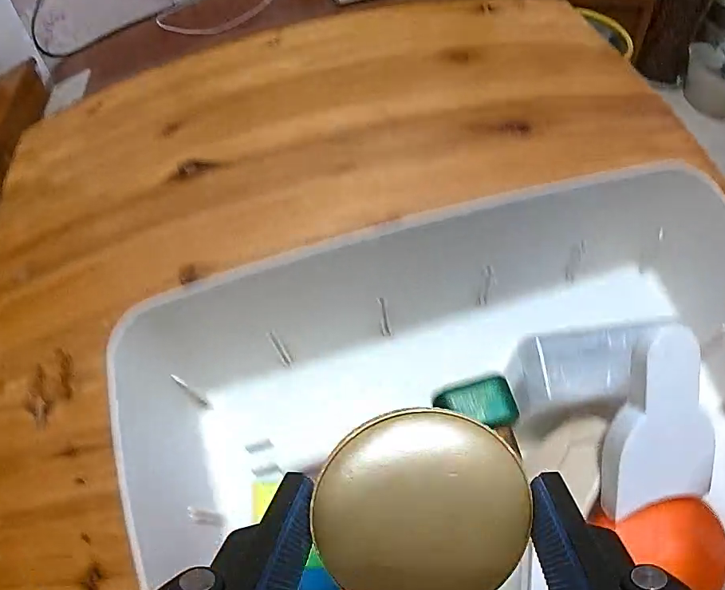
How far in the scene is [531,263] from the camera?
25.5cm

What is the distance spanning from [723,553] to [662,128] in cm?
34.3

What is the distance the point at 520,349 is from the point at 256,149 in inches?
10.34

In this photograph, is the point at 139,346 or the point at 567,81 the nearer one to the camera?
the point at 139,346

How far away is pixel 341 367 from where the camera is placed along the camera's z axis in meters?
0.269

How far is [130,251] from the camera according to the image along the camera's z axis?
334 millimetres

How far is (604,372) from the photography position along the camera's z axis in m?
0.193

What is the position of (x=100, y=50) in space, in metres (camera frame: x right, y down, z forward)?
(-0.766, -0.720, 1.143)

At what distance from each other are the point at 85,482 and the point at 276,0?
1.217 meters

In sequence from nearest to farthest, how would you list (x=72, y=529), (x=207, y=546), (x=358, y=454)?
(x=358, y=454) → (x=207, y=546) → (x=72, y=529)

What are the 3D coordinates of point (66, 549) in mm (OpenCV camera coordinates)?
(-187, 145, 230)

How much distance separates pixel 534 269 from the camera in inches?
10.25

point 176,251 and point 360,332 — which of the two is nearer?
point 360,332

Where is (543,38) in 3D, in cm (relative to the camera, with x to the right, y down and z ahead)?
(17.3, -26.7, 42.6)

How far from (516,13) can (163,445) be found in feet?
1.694

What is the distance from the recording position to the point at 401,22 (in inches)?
17.80

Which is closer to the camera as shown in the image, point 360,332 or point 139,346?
point 139,346

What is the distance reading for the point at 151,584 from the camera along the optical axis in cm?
14.5

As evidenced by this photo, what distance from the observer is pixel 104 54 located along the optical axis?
1118 mm

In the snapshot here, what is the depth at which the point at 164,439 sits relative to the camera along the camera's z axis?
209mm

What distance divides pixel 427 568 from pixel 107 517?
230 millimetres

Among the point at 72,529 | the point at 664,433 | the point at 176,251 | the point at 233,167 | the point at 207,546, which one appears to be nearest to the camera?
the point at 664,433

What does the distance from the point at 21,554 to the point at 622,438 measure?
1.168 ft
